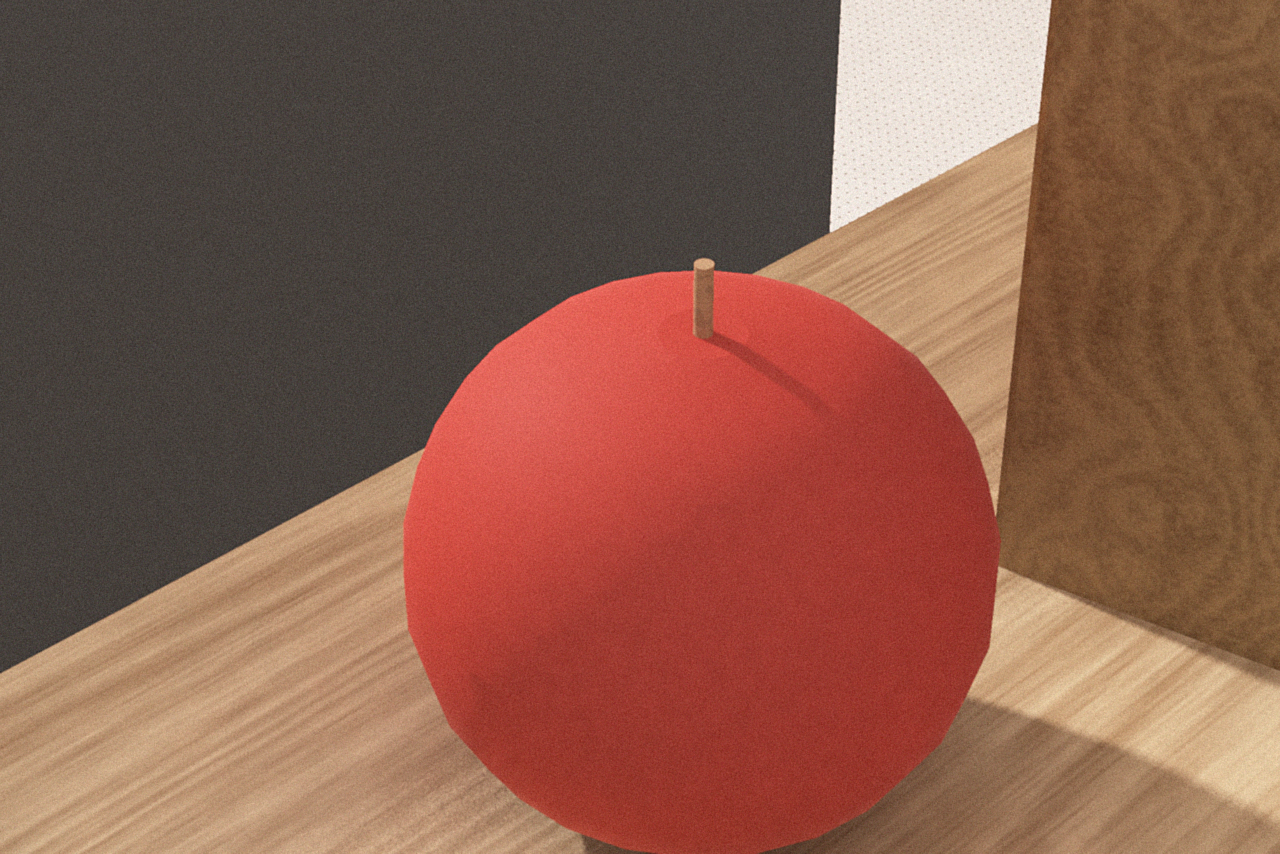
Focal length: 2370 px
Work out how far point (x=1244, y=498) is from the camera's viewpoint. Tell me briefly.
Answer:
Roughly 0.341 meters from the viewpoint.
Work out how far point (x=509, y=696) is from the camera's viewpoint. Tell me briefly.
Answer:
Roughly 0.290 meters from the viewpoint.
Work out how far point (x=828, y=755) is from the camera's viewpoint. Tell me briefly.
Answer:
Roughly 0.288 meters from the viewpoint.
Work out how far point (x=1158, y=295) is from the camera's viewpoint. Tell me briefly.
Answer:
Roughly 0.331 meters from the viewpoint.
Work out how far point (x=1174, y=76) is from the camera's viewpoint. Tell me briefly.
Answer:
Roughly 0.312 meters from the viewpoint.
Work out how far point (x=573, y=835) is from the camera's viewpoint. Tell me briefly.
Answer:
Roughly 0.327 meters from the viewpoint.
